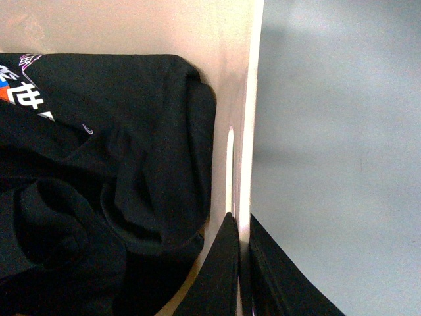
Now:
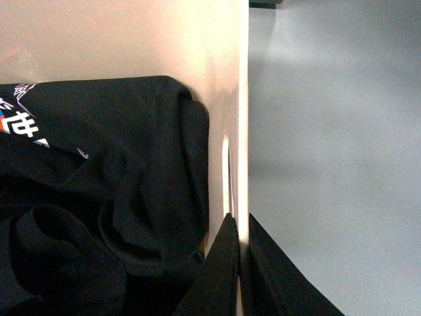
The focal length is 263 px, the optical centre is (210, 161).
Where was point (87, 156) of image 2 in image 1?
[91, 132]
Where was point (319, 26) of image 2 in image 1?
out of view
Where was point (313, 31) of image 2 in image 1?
out of view
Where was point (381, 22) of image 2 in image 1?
out of view
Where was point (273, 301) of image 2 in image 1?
on the gripper
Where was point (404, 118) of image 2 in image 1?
out of view
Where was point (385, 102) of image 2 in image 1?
out of view
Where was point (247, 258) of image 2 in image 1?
on the gripper
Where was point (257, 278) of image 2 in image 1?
on the gripper
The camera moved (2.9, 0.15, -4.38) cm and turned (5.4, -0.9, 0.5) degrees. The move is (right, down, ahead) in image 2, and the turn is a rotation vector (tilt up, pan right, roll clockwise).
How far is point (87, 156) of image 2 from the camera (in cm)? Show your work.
In image 1: (91, 132)
Lens distortion: small
With the camera's turn undone = (91, 132) rotated by (-5.4, 0.9, -0.5) degrees = (96, 158)
Disparity in x = 96 − 87 = 9 px, too small to triangulate
Depth ≈ 26.0 cm
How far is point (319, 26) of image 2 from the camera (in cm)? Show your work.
In image 1: out of view, so can't triangulate
Depth ≈ 39.7 cm
